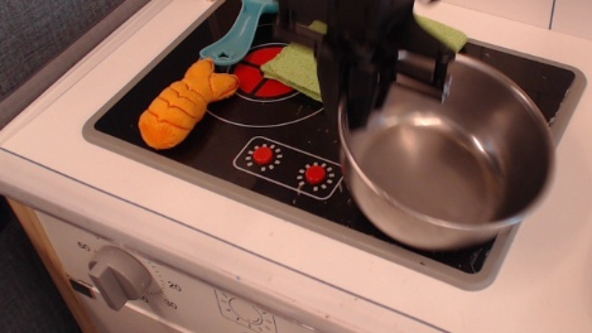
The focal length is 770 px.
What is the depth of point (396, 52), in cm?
40.4
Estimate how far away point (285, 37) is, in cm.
41.8
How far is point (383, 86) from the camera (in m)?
0.41
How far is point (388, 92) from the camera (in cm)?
42.8
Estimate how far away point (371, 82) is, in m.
0.40
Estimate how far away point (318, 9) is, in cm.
39.5
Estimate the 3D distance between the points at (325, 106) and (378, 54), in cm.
5.0
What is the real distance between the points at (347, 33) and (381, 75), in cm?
2.9
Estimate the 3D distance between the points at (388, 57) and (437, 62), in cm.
2.8
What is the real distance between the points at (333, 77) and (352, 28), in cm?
3.4
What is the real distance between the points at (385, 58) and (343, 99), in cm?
4.9
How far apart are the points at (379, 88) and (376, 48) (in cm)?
2.1
